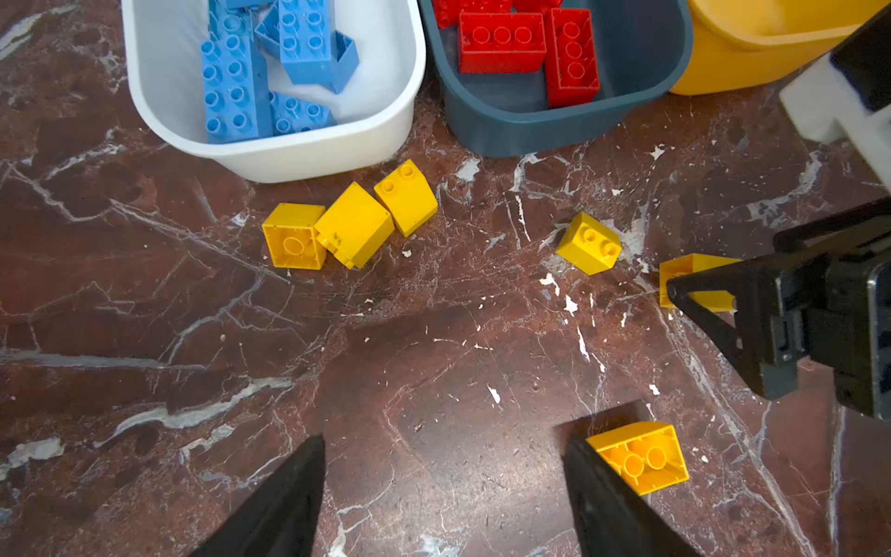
Prompt: What tool-frame translation puts the tip on the white tub located at (165, 26)?
Response: Left by 0.173 m, then up by 0.131 m, then forward by 0.177 m

Prompt: My fingers need to get to the yellow tub located at (756, 39). Left or right, up or down, forward or back, by how much each?
Response: Right by 0.198 m, then up by 0.124 m, then forward by 0.175 m

